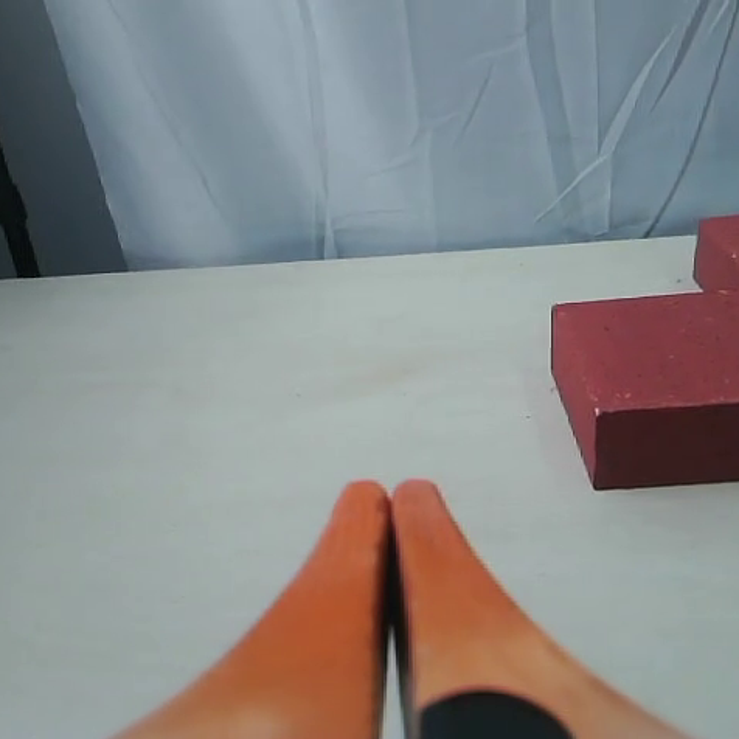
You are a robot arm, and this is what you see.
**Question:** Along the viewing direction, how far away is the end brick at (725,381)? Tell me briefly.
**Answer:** The end brick at (725,381) sits 38.9 centimetres from the camera.

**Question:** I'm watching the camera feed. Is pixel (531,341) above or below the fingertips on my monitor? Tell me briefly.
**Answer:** Pixel (531,341) appears above the fingertips in the image.

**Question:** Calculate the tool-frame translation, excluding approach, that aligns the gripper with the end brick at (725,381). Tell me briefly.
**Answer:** You'd move 17.3 centimetres right and 8.5 centimetres down.

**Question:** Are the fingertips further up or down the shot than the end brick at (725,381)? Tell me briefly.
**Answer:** The fingertips are further down in the shot.

